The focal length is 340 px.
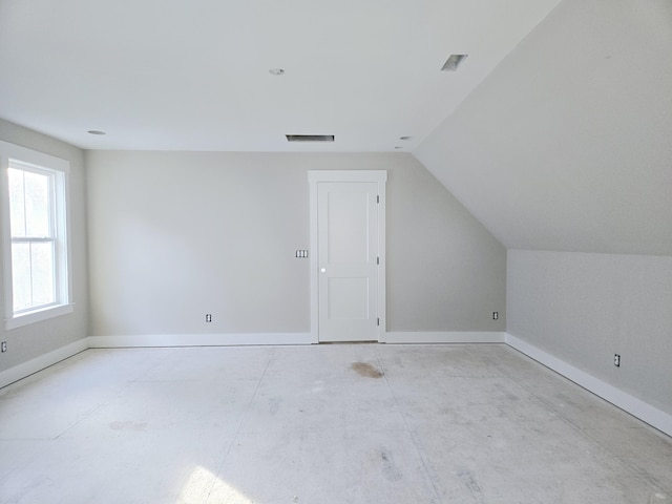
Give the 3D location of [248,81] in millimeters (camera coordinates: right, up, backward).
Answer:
(-609, 1185, -2395)

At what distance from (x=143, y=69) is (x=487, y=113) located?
7.99ft

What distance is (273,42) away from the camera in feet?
6.30

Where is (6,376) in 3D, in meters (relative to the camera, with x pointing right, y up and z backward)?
(-3.05, -1.15, -3.20)

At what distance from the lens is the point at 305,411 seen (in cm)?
273

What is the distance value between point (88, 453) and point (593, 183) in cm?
374

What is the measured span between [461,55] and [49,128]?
12.6 ft

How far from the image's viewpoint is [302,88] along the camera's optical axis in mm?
2506

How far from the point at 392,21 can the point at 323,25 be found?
348 millimetres

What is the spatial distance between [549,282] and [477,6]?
297cm

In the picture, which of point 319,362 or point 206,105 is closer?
point 206,105

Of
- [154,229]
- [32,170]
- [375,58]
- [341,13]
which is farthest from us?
[154,229]

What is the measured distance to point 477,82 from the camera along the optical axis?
2402mm

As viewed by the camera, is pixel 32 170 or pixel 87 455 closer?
pixel 87 455

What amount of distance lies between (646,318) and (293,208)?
11.6 ft

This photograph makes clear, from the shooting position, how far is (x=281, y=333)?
4422mm

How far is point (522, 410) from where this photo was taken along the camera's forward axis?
107 inches

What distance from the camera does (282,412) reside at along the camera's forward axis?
2719 mm

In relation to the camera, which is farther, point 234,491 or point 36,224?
point 36,224

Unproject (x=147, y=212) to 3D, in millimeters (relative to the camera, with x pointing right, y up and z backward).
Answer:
(-2361, 493, -4320)

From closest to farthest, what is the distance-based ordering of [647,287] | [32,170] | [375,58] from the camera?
[375,58] → [647,287] → [32,170]

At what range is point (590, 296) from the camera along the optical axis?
3.08 metres

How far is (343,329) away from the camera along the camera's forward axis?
14.7 feet
